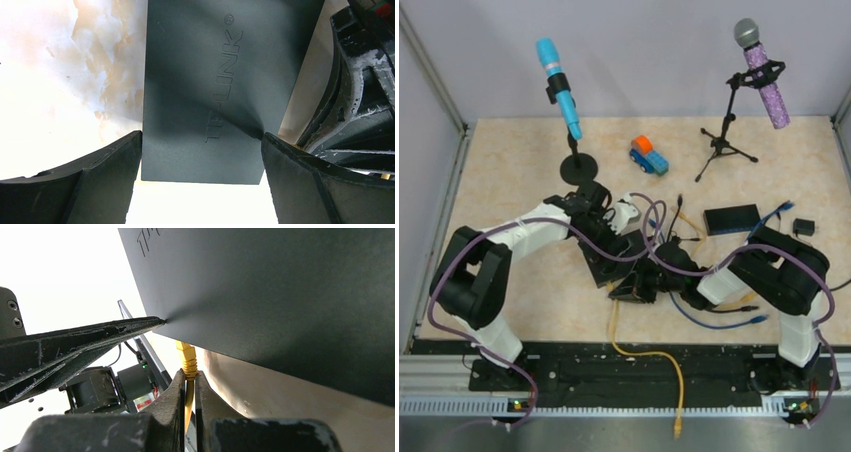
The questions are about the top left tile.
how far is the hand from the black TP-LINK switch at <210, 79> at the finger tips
The gap is 4.5 centimetres.
